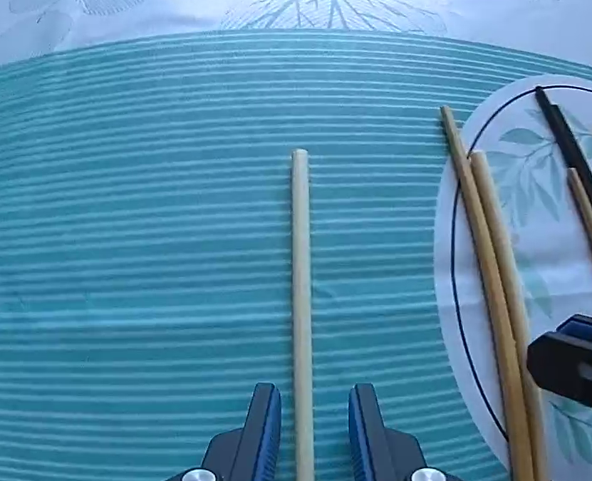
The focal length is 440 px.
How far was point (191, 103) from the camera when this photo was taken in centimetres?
15.6

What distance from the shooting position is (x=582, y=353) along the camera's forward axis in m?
0.11

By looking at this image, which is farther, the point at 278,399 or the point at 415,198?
the point at 415,198

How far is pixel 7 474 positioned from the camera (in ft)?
0.37

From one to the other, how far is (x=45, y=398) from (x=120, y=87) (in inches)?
4.64

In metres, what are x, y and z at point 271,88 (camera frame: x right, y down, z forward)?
(-0.009, -0.058, 0.160)

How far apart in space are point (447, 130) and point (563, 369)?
0.321 ft

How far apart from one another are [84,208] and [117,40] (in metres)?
0.08

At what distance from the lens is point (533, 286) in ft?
0.48

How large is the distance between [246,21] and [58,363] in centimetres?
15.1

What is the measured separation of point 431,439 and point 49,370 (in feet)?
0.42

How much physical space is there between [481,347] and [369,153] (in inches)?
3.10

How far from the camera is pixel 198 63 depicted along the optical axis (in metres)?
0.16

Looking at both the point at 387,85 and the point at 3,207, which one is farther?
the point at 387,85

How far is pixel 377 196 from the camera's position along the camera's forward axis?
0.15 metres

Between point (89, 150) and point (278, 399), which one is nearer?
point (278, 399)

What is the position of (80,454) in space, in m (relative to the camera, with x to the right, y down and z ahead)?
(-0.071, 0.067, 0.117)

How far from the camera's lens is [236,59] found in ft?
0.54

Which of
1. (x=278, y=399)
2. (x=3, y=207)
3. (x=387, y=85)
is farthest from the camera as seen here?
(x=387, y=85)

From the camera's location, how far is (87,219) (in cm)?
14.0

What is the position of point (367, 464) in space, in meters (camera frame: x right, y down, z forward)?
(0.015, 0.046, 0.082)

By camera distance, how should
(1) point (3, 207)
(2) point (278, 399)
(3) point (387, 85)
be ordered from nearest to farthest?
1. (2) point (278, 399)
2. (1) point (3, 207)
3. (3) point (387, 85)

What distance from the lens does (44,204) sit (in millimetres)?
140
